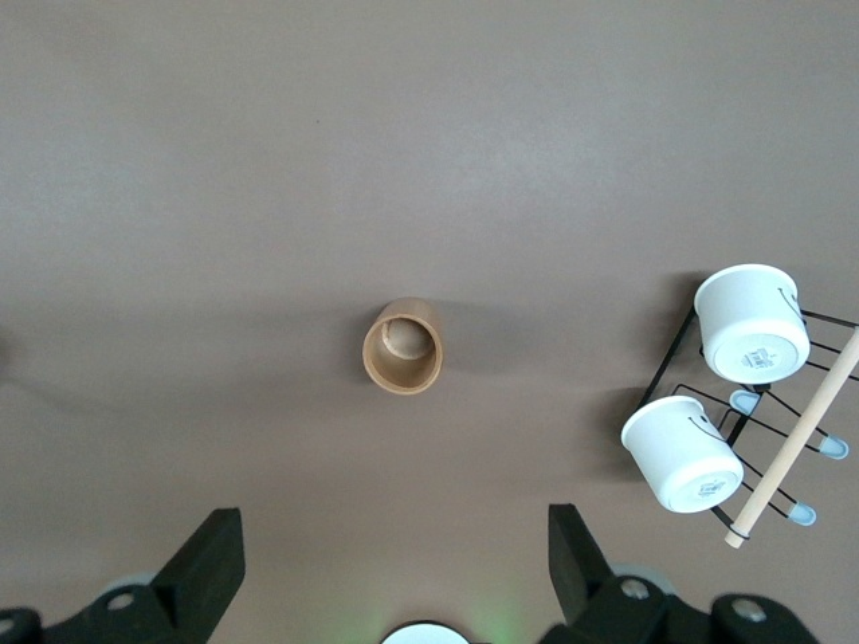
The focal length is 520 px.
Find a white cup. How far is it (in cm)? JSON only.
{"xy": [690, 468], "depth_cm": 49.1}
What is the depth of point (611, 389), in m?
0.644
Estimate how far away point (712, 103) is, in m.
0.574
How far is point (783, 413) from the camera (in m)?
0.639
